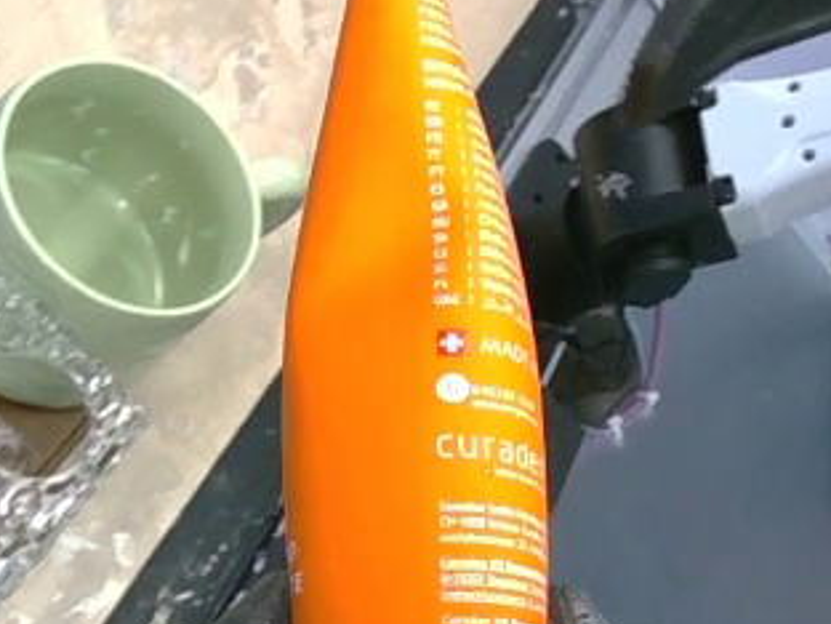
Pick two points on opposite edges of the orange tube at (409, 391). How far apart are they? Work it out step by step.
Actual span ≈ 2.9 cm
Opposite edges: (286, 392), (539, 391)
Span in the image = √((539 − 286)² + (392 − 391)²) = 253 px
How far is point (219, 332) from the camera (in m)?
0.513
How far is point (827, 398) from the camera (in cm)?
82.6
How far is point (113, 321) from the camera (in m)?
0.355
